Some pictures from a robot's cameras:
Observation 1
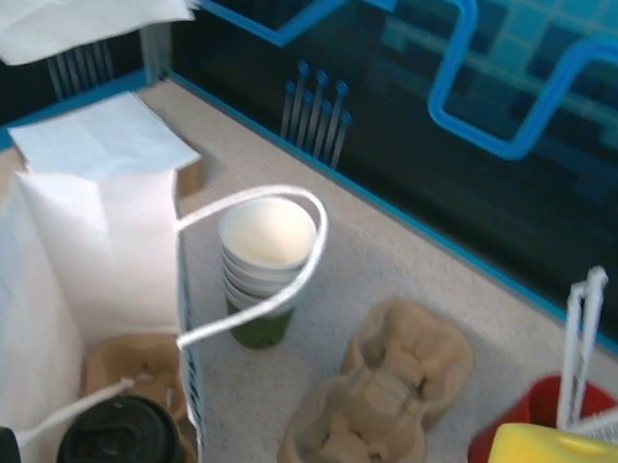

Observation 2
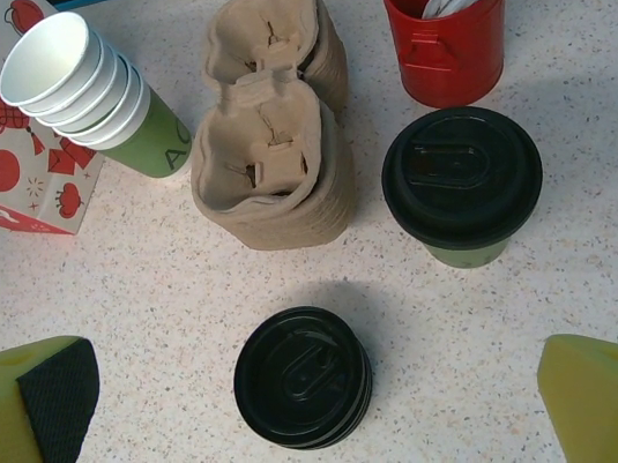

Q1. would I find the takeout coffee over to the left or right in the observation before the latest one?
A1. left

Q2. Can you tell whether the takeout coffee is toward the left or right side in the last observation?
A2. right

